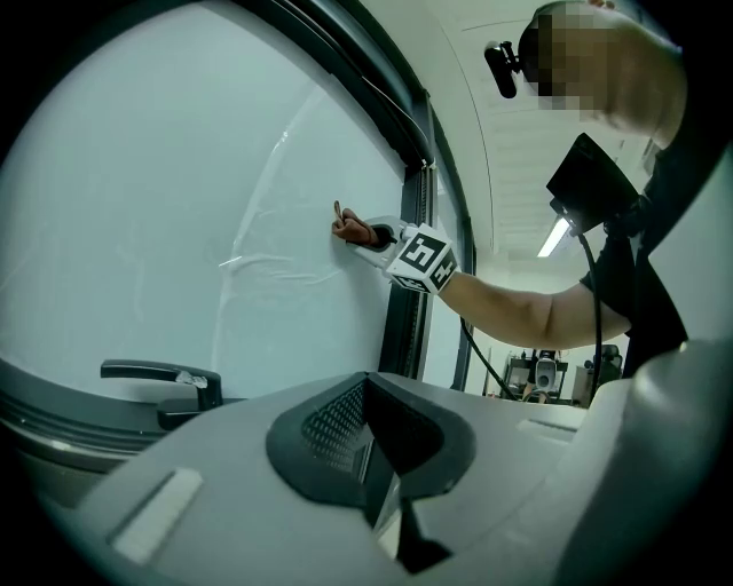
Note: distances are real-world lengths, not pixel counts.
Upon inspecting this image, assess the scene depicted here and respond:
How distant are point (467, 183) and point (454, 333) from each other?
1.571 meters

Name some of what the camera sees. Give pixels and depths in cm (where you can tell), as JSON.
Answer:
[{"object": "ceiling light", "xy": [558, 237]}, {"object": "cloth", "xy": [346, 228], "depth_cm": 29.4}]

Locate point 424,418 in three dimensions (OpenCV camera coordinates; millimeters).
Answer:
(24, 54, 61)

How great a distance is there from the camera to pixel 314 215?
0.942 ft

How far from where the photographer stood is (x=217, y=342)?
173 millimetres

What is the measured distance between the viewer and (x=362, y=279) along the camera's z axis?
397mm

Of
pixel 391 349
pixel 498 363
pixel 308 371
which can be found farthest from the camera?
pixel 498 363

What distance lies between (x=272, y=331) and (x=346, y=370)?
196 millimetres

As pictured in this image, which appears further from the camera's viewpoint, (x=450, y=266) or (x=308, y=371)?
(x=308, y=371)

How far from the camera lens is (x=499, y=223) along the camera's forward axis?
211.4 cm

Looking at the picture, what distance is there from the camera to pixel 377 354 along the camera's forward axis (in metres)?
0.454

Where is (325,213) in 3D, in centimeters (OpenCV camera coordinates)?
(-7.9, -14.7, 30.8)

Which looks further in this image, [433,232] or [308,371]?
[308,371]

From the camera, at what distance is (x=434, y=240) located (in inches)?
8.89

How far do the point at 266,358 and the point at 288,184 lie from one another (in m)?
0.276

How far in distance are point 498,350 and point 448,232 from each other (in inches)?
105.64

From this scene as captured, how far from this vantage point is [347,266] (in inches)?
14.13

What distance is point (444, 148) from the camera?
1147 mm
